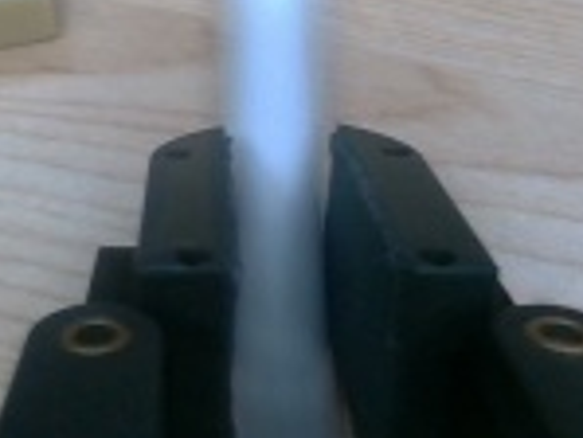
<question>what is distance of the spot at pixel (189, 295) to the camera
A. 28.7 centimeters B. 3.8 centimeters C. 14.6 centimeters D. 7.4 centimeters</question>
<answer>D</answer>
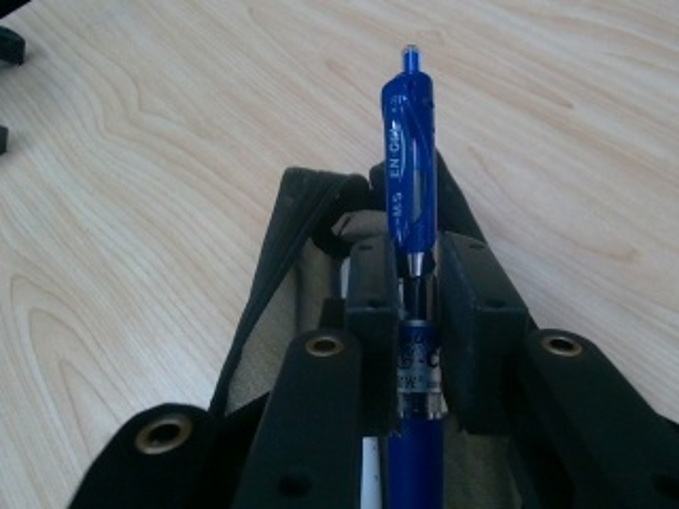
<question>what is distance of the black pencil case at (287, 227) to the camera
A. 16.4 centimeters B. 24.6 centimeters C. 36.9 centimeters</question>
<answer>A</answer>
